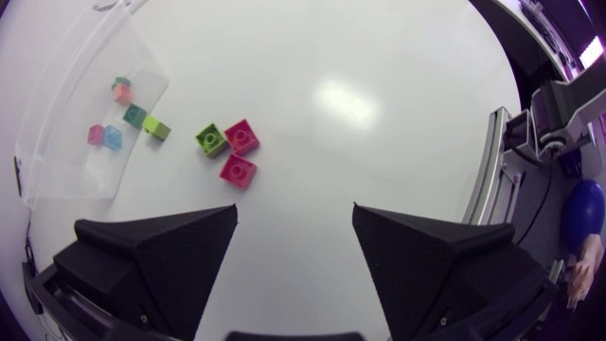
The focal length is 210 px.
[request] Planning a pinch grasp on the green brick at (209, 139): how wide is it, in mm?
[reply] 34 mm
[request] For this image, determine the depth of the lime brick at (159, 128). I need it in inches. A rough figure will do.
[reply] 10 in
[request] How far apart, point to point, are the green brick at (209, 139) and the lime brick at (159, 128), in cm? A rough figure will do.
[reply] 8 cm
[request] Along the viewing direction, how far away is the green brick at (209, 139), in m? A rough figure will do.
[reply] 0.25 m
